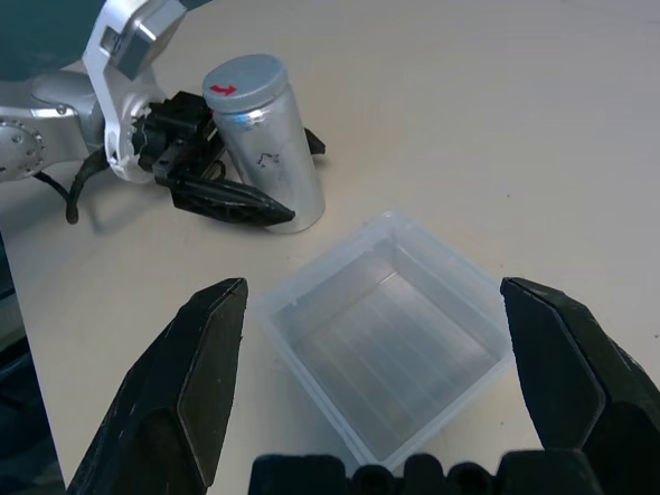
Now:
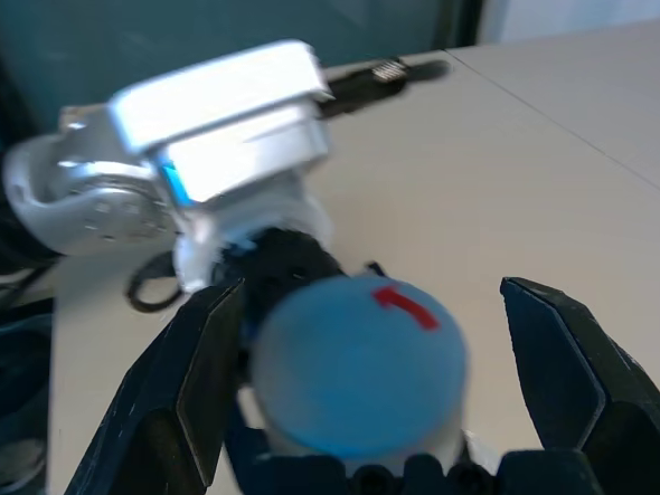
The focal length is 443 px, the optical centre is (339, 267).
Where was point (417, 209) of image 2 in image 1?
[330, 87]
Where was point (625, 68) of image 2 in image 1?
out of view
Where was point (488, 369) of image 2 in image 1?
[415, 183]
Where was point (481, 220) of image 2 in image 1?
[390, 77]
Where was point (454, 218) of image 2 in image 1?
[365, 83]
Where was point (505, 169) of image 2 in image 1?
[405, 32]
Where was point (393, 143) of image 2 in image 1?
[297, 44]
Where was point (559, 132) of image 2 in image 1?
out of view
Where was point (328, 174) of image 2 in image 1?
hidden
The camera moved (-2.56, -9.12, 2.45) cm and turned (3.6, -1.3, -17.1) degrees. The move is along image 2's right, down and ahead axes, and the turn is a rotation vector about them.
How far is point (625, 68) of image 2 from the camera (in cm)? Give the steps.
Same point in image 1: out of view, so can't triangulate
Estimated depth ≈ 67.6 cm
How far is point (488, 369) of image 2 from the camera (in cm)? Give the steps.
Same point in image 1: (415, 183)
Lens distortion: small
Corrected for the turn = (415, 183) rotated by (-3.6, 1.3, 17.1) degrees = (442, 238)
Shift in y = 238 − 369 = -131 px
Pixels from centre = 238 − 267 = -29 px
Depth = (focal length × move down − pixels from centre × move ahead) / shift = (443 × (-9.12) − (-29) × 2.45) / (-131) = (-4040.16 − (-71.05)) / (-131) = -3969.11 / (-131) = 30.3 cm
